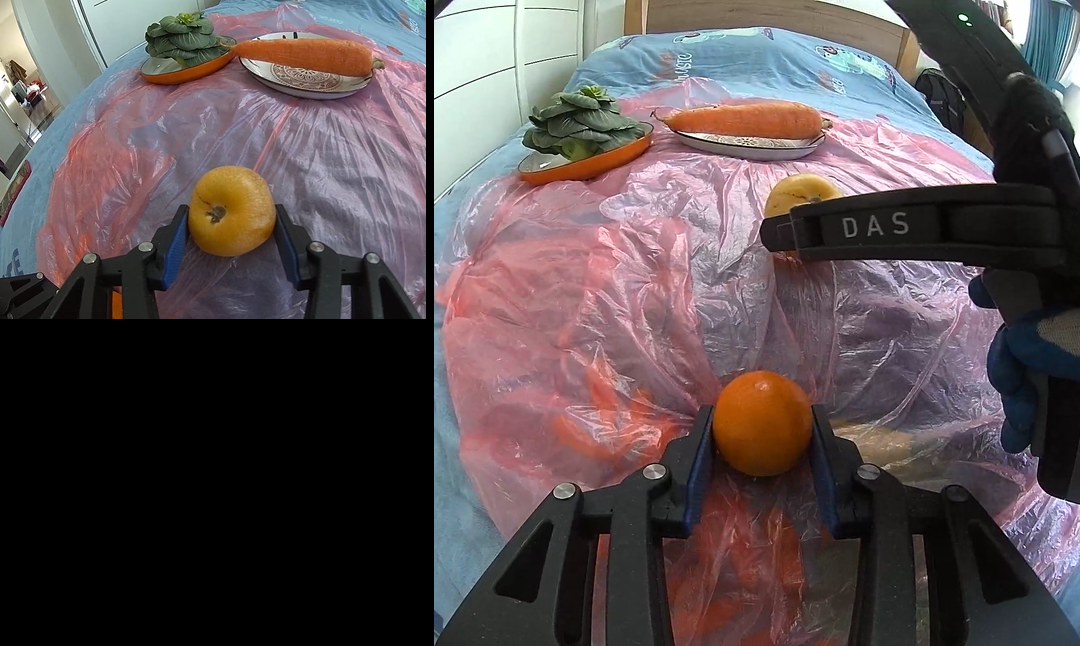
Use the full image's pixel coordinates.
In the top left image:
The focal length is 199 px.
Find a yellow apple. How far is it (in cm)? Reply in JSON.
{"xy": [232, 219], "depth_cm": 9.3}
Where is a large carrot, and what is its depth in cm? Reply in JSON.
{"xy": [301, 52], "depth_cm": 20.6}
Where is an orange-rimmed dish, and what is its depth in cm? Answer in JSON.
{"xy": [185, 75], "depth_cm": 25.6}
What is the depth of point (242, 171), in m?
0.105
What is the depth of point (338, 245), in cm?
10.4
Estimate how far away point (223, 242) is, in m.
0.093
